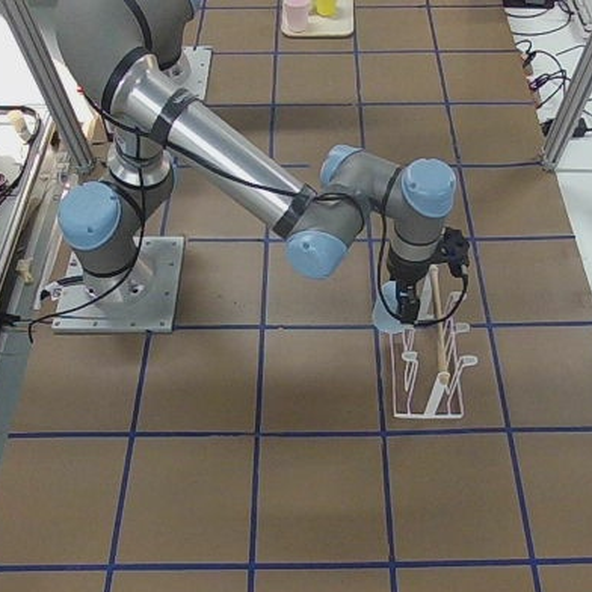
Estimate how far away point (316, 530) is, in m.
0.98
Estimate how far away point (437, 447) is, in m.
1.05
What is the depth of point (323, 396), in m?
1.11
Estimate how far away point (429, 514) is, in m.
0.99
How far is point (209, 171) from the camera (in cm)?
72.7
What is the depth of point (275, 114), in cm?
152.4
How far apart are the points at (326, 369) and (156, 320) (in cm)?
37.7
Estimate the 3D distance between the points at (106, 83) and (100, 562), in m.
0.75
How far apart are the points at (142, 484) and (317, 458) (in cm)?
32.4
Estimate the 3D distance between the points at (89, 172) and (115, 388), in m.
0.61
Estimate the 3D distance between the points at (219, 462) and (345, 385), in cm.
28.6
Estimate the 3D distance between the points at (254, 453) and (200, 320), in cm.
32.6
